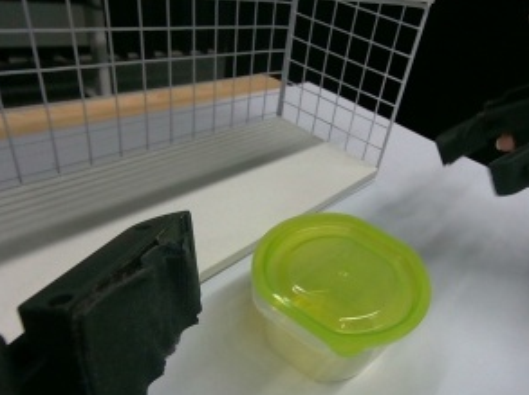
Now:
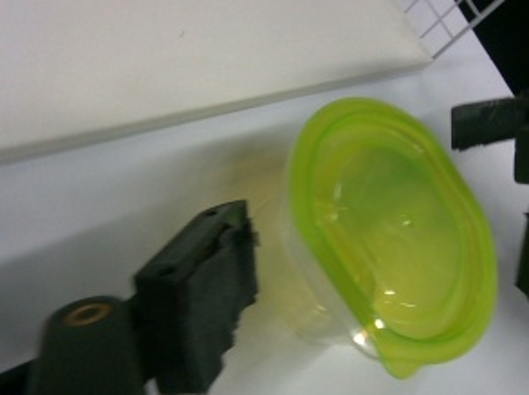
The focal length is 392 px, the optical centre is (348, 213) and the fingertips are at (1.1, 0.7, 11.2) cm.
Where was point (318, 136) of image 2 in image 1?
[264, 252]
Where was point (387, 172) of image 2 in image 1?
[327, 251]
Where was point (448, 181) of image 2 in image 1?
[373, 236]
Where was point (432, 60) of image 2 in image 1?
[377, 169]
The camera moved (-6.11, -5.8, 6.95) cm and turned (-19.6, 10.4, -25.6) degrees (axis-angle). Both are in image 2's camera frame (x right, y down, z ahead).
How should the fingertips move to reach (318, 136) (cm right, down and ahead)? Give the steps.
In image 1: (264, 252)
Lens distortion: small
Without the rotation = (264, 252) rotated by (19.6, -10.4, 25.6) degrees = (204, 56)
Disparity in x = 204 - 318 = -114 px
Pixels from centre = 204 - 348 = -144 px
Depth = (focal length * move right - pixels from centre * move ahead) / disparity = (392 * (-6.11) - (-144) * 6.95) / (-114) = (-2395.12 - (-1000.8)) / (-114) = -1394.32 / (-114) = 12.2 cm
Right of the camera = (x - centre x) * depth / focal length = (318 - 348) * 12.2 / 392 = -0.9 cm
Down from the camera = (y - centre y) * depth / focal length = (136 - 213) * 12.2 / 392 = -2.4 cm
Offset = (right, down, depth) - fingertips = (-0.9, -2.4, 12.2) - (1.1, 0.7, 11.2) = (-2.0, -3.1, 1.0) cm
Between the fingers? no
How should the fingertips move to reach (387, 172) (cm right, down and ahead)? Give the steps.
In image 1: (327, 251)
Lens distortion: small
Without the rotation = (327, 251) rotated by (19.6, -10.4, 25.6) degrees = (270, 88)
Disparity in x = 270 - 387 = -117 px
Pixels from centre = 270 - 348 = -78 px
Depth = (focal length * move right - pixels from centre * move ahead) / disparity = (392 * (-6.11) - (-78) * 6.95) / (-117) = (-2395.12 - (-542.1)) / (-117) = -1853.02 / (-117) = 15.8 cm
Right of the camera = (x - centre x) * depth / focal length = (387 - 348) * 15.8 / 392 = 1.6 cm
Down from the camera = (y - centre y) * depth / focal length = (172 - 213) * 15.8 / 392 = -1.7 cm
Offset = (right, down, depth) - fingertips = (1.6, -1.7, 15.8) - (1.1, 0.7, 11.2) = (0.5, -2.4, 4.6) cm
Between the fingers? no
